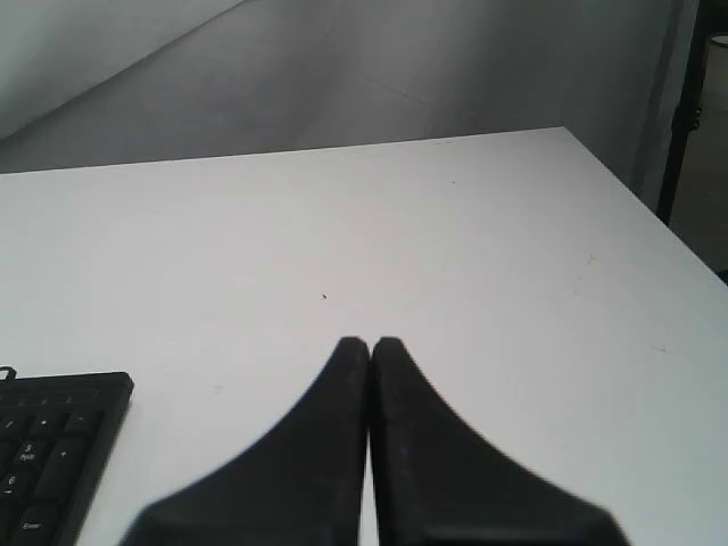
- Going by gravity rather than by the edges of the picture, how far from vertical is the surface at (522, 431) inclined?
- 90 degrees
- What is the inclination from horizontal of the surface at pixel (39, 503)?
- 4 degrees
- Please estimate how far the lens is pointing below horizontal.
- 35 degrees
